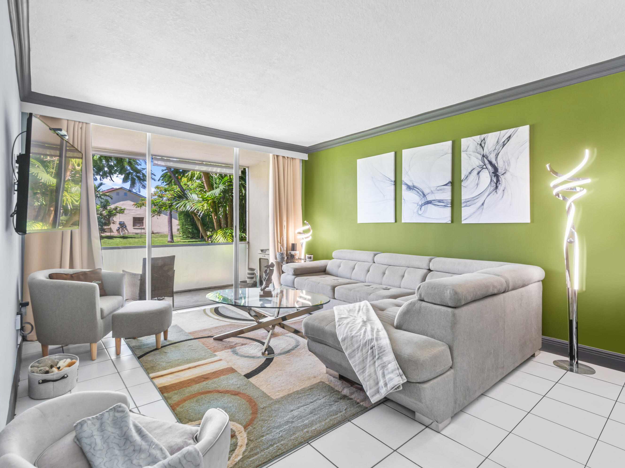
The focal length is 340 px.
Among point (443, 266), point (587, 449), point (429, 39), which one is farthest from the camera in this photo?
point (443, 266)

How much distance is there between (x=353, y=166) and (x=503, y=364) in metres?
3.56

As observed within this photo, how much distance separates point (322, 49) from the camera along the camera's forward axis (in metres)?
2.72

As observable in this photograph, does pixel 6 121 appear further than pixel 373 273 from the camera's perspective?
No

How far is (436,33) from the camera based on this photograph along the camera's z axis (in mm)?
2515

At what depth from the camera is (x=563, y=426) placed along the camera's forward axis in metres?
2.06

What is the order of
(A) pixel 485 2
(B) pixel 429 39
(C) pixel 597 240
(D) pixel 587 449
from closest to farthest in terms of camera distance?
(D) pixel 587 449 < (A) pixel 485 2 < (B) pixel 429 39 < (C) pixel 597 240

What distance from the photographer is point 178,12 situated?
2.23m

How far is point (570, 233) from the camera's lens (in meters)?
3.06

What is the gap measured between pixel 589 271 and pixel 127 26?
4.31 meters

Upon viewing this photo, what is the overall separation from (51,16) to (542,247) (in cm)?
449

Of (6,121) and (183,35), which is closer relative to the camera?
(6,121)

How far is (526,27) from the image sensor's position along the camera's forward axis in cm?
245

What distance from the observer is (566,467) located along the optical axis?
171cm

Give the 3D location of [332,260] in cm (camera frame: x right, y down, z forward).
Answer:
(30, 40, 514)

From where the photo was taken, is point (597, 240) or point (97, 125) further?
point (97, 125)

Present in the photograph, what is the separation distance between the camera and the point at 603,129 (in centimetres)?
304

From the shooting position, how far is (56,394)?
92.1 inches

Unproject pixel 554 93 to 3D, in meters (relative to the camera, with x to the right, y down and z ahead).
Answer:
(2.32, -1.35, 3.31)

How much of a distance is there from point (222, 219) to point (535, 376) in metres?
4.24

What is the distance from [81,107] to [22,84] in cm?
63

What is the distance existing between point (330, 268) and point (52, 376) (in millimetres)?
3456

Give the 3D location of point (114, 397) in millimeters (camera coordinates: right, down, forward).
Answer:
(-834, 689, 1398)
